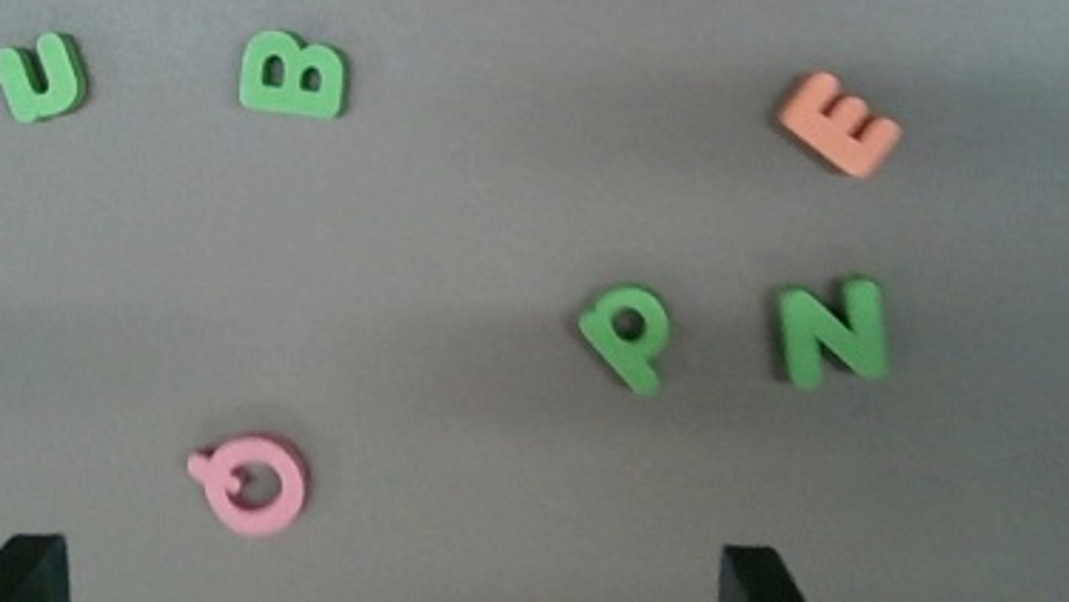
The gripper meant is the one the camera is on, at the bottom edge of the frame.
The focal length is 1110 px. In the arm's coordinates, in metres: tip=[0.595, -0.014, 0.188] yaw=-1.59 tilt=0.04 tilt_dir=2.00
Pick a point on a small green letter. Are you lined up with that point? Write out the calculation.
Small green letter: pixel (622, 323)
Spot straight below the gripper: (454, 313)
Offset right in the picture ≈ 0.053 m
Offset up in the picture ≈ -0.004 m
Picture right, in the arm's axes = (cos(yaw), sin(yaw)) = (cos(-1.59), sin(-1.59)) = (-0.019, -1.000)
Picture up, in the arm's axes = (-sin(yaw), cos(yaw)) = (1.000, -0.019)
Move = offset right × picture right + offset up × picture up = 0.053 × (-0.019, -1.000) + (-0.004) × (1.000, -0.019) = (-0.005, -0.053) m
Target = tip + move = (0.595, -0.014) + (-0.005, -0.053) = (0.590, -0.067) m
Length of the move = √((-0.005)² + (-0.053)²) = 0.053 m
Lined up (within 0.02 m)? 0.053 ≥ 0.02, so no
